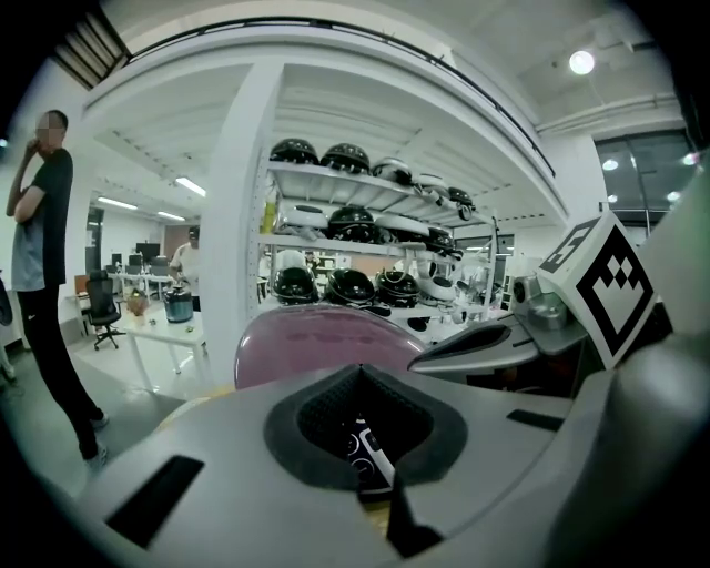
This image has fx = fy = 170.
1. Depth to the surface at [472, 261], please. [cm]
Approximately 124.9 cm.
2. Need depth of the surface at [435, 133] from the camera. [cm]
Approximately 131.9 cm.
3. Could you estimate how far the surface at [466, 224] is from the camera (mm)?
Approximately 1577 mm.
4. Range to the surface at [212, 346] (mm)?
Approximately 692 mm.
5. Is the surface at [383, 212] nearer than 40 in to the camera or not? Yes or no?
No.
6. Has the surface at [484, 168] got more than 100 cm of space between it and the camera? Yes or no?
Yes.
